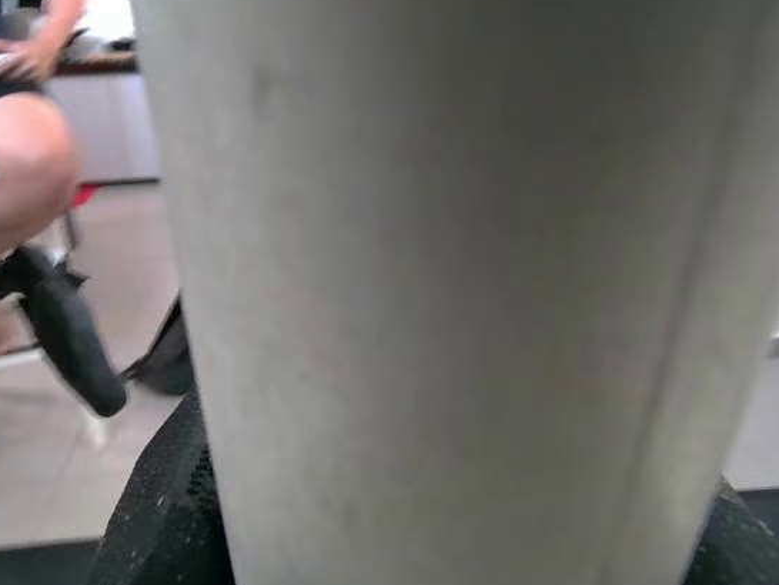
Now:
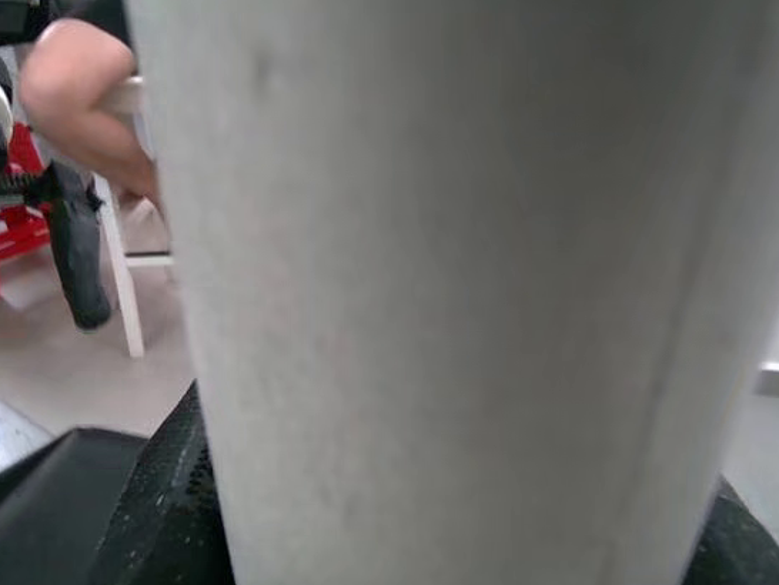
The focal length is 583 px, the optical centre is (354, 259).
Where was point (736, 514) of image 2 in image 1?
on the gripper
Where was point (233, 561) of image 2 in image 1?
on the gripper
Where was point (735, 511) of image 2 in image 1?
on the gripper
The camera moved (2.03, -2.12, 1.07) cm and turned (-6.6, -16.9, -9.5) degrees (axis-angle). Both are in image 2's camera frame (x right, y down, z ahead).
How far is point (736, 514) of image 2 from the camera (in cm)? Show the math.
Same point in image 1: it moves with the camera, so can't triangulate
Estimated depth ≈ 6.7 cm
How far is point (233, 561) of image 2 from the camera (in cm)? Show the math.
Same point in image 1: it moves with the camera, so can't triangulate
Estimated depth ≈ 6.4 cm
